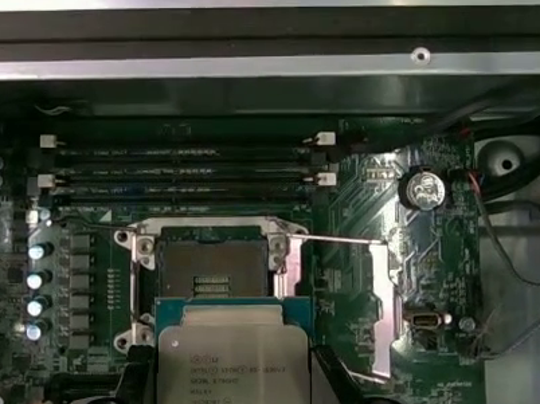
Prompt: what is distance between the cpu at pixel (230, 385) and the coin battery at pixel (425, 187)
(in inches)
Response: 7.0 in.

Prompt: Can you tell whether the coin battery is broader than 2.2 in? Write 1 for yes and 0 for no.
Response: 0

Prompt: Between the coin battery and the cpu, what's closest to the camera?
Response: The cpu.

